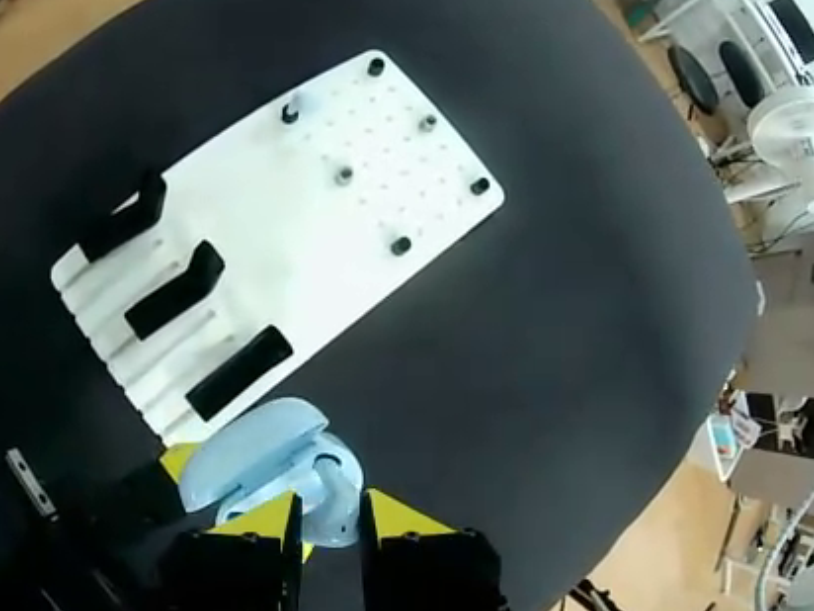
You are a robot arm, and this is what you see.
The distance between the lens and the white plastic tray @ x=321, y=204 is 26.2 centimeters.
